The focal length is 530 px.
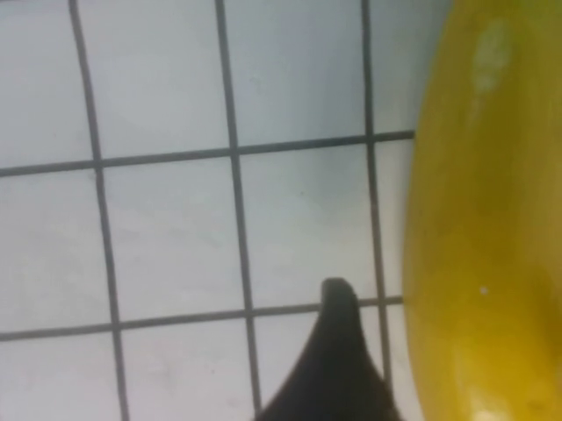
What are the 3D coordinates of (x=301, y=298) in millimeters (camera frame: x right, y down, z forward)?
(7, 23, 160)

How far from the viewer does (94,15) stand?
15.2 centimetres

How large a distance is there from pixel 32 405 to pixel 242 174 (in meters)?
0.094

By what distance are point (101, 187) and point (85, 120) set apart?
19 millimetres

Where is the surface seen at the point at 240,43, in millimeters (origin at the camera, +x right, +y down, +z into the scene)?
(-11, -52, 156)

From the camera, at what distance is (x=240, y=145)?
0.157 meters

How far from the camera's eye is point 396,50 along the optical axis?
6.15 inches

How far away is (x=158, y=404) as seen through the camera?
0.528 feet

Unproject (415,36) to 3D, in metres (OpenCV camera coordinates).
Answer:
(0.040, -0.054, 0.156)

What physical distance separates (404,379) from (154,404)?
0.075 meters

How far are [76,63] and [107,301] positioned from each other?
0.069 meters

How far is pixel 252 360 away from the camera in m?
0.160

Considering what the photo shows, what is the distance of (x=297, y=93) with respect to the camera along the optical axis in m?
0.157

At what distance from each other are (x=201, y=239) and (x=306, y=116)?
0.158 feet

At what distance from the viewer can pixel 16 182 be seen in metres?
0.154

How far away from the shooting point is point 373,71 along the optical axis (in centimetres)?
15.7

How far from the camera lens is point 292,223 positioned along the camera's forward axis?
0.521 ft
